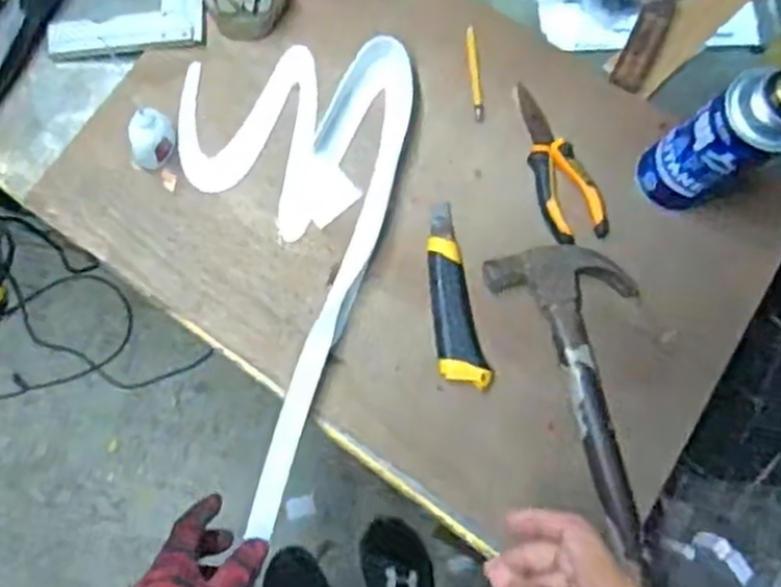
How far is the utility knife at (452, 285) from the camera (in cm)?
68.8
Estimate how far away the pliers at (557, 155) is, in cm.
72.0
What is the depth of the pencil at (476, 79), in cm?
74.7
